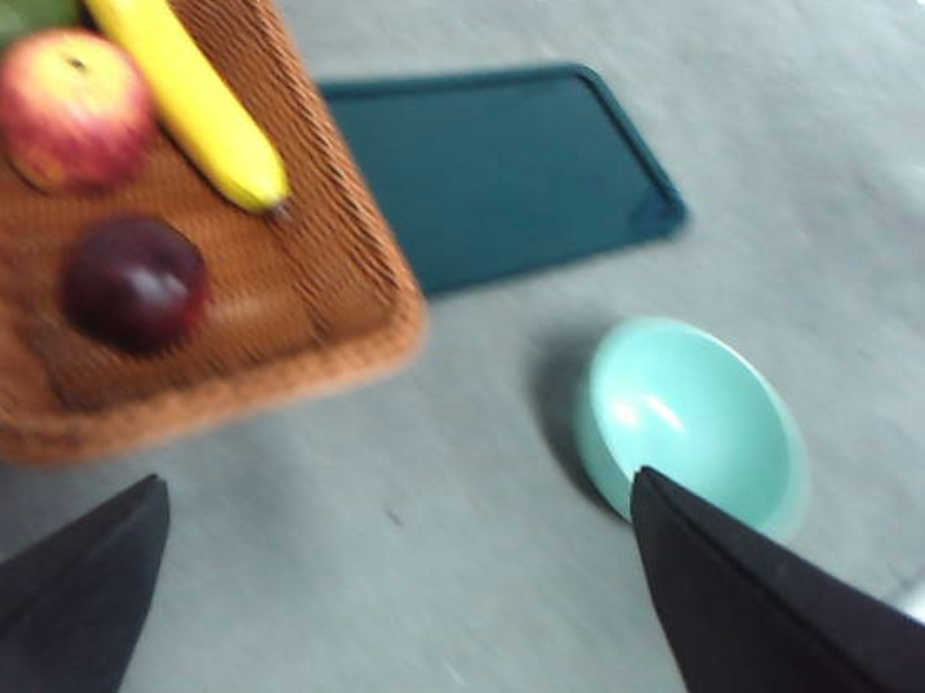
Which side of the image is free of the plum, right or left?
Right

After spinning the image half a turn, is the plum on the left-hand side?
No

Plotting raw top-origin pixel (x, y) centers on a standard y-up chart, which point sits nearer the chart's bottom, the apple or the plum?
The apple

